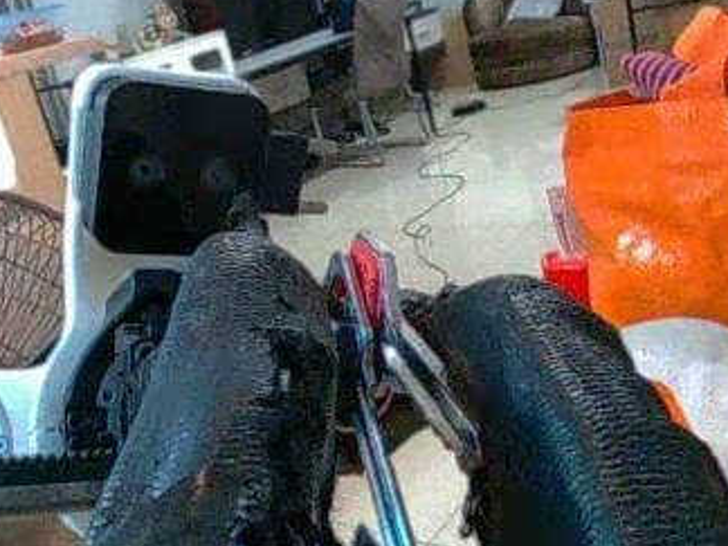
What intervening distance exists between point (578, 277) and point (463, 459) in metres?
0.575

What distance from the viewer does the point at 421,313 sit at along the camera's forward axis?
0.319 feet

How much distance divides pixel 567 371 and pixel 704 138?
0.406m

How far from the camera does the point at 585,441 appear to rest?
6.7cm

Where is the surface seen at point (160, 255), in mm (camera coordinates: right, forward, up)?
(-51, 223, 5)

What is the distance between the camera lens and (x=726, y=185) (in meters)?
0.436

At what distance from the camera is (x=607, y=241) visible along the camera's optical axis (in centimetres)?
51.5

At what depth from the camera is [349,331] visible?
98 mm

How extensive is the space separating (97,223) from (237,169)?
0.122 ft

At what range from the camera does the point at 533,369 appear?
7.5cm

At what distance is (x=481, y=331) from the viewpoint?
83 millimetres

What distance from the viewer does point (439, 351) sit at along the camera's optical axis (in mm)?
87

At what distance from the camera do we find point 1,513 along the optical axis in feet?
0.608

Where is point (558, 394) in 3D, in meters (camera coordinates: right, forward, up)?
(0.015, 0.071, -0.009)

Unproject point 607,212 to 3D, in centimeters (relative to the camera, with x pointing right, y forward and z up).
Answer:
(13.8, 51.4, 3.5)

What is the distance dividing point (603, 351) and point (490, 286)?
15mm
